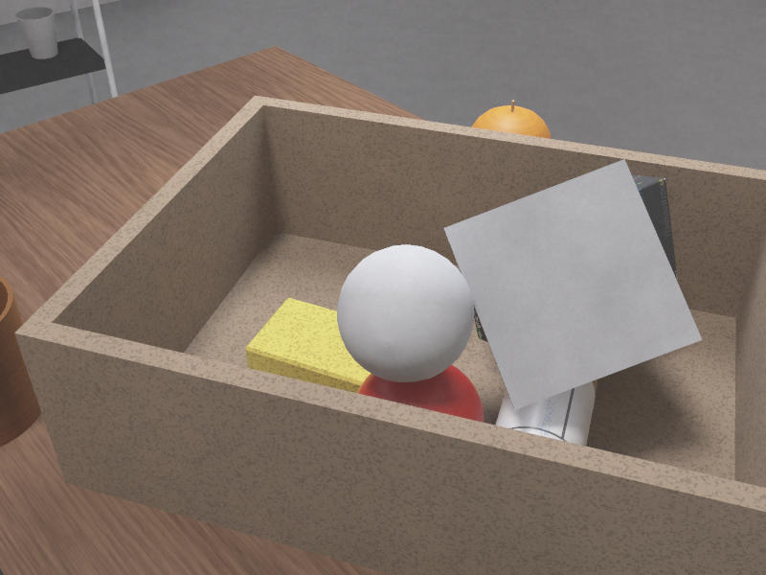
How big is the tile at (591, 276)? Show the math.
Real size ~ 10.6 cm
Edges: (480, 319), (662, 249)
Apparent size = sqrt((662 - 480)**2 + (319 - 249)**2) = 195 px
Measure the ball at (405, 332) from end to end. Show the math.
Real size ~ 7.2 cm
Edges: (405, 244), (405, 381)
Apparent size = 381 - 244 = 137 px
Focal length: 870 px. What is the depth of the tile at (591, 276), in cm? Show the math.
Distance from the camera = focal length * real size / apparent size = 870 * 10.6 / 195 = 47.3 cm
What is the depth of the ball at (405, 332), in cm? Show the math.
Distance from the camera = focal length * real size / apparent size = 870 * 7.2 / 137 = 45.7 cm
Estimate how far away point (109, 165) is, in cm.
83.6
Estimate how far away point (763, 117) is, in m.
2.259
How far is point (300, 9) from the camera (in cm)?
288.7
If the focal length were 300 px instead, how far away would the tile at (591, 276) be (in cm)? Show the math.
Distance from the camera = focal length * real size / apparent size = 300 * 10.6 / 195 = 16.3 cm
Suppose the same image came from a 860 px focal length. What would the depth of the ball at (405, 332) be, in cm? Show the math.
Distance from the camera = focal length * real size / apparent size = 860 * 7.2 / 137 = 45.2 cm
